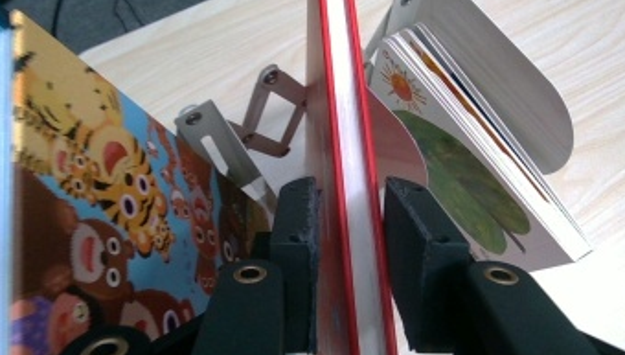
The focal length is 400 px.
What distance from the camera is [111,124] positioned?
144mm

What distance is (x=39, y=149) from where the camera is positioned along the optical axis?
10.6 centimetres

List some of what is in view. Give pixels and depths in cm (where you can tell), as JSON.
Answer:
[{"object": "thick board book", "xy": [467, 138], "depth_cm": 24.5}, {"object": "red book", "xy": [339, 148]}]

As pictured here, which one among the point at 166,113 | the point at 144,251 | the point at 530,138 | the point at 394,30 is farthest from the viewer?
the point at 166,113

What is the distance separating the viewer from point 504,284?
2.66 inches

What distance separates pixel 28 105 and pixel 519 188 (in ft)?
0.760

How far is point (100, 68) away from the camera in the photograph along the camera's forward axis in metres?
0.411

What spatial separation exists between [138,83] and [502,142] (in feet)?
1.123

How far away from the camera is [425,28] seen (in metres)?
0.266

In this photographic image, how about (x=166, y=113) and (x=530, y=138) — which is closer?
(x=530, y=138)

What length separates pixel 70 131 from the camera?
0.121 meters

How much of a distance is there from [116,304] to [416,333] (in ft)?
0.291

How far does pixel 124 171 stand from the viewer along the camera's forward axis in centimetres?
14.4

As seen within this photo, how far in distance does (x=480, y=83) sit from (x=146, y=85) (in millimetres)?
316

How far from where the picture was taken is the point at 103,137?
0.138 metres

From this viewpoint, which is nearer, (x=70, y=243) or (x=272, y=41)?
(x=70, y=243)

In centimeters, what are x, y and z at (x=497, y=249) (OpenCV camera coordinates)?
(13.3, 5.2, 28.3)

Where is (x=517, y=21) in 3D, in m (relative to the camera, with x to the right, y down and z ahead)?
(0.222, -0.169, 0.430)
